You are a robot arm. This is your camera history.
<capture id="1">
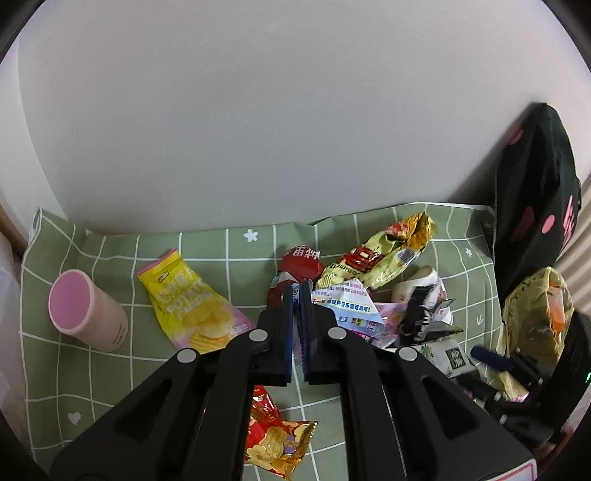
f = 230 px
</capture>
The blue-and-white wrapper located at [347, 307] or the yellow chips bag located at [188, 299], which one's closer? the blue-and-white wrapper
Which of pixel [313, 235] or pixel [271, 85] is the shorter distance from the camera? pixel [271, 85]
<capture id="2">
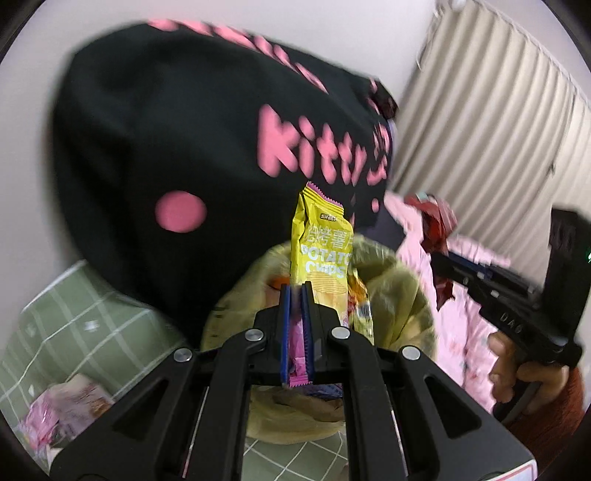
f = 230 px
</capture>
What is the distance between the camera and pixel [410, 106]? 152.4 centimetres
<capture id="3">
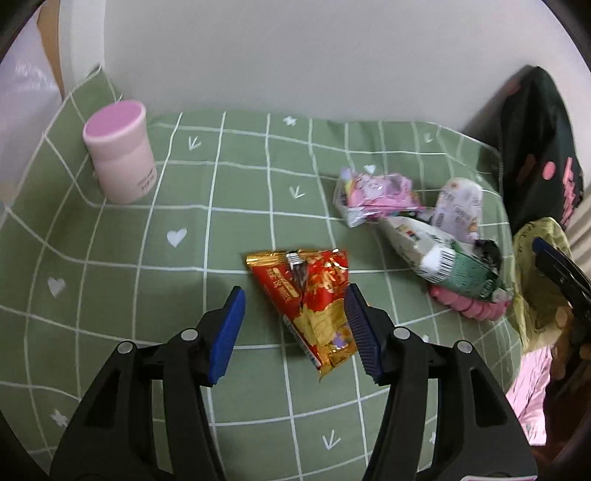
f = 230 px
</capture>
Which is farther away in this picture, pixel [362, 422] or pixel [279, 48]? pixel [279, 48]
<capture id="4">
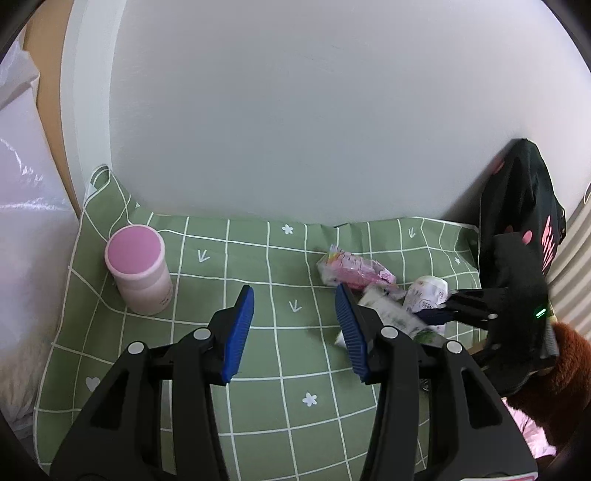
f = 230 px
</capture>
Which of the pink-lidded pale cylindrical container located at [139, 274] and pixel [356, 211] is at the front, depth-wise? the pink-lidded pale cylindrical container located at [139, 274]
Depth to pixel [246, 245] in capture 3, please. 16.8 centimetres
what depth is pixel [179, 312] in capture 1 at 17.1 centimetres
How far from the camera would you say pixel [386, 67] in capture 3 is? 19.3 centimetres
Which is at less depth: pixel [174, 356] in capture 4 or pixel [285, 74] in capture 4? pixel [174, 356] in capture 4
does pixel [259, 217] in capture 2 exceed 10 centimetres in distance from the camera yes
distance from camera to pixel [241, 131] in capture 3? 22.0 centimetres
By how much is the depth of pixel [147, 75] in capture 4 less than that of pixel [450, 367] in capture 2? 44.4 centimetres
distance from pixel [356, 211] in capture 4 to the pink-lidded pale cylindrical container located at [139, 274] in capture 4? 27.5 centimetres
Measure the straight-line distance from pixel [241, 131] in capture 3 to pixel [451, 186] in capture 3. 24.2 centimetres
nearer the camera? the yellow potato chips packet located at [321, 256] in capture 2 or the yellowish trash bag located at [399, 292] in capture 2 the yellow potato chips packet
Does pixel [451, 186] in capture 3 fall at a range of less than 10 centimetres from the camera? no
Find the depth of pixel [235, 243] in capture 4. 26.2 centimetres
